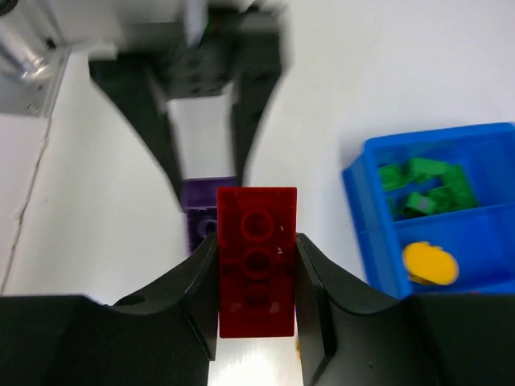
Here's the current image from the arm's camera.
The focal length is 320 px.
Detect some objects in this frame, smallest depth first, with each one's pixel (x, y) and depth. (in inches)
yellow round block: [426, 264]; 13.9 in
green toy block: [416, 204]; 14.7 in
green toy block: [419, 170]; 15.2 in
green toy block: [442, 196]; 15.5 in
blue plastic bin: [481, 240]; 15.9 in
green toy block: [391, 176]; 15.9 in
green toy block: [455, 178]; 16.1 in

